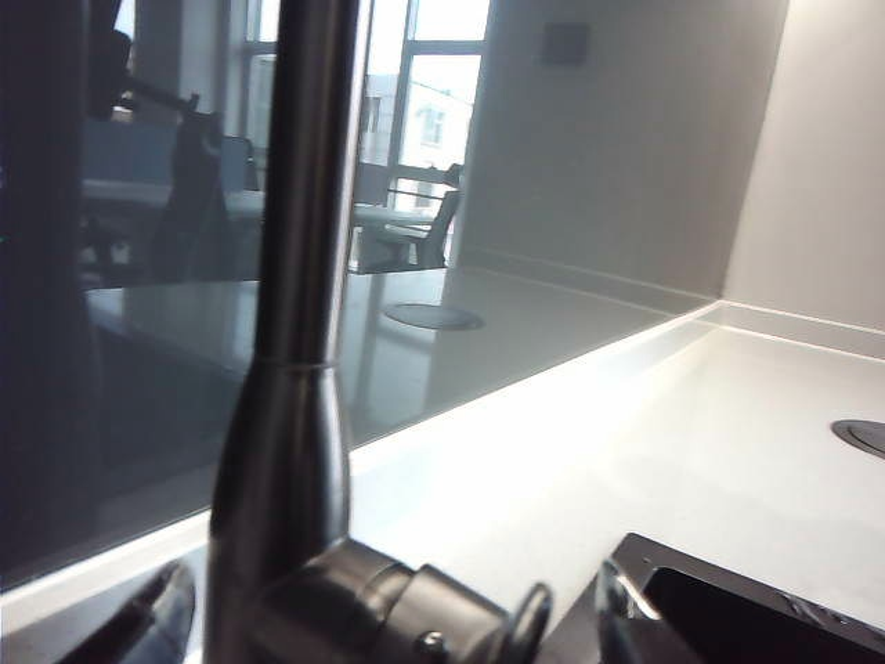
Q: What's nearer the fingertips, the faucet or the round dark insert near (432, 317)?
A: faucet
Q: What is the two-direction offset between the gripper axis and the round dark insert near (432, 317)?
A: left 0.007 m / down 0.102 m
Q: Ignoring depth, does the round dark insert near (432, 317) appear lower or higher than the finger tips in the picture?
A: higher
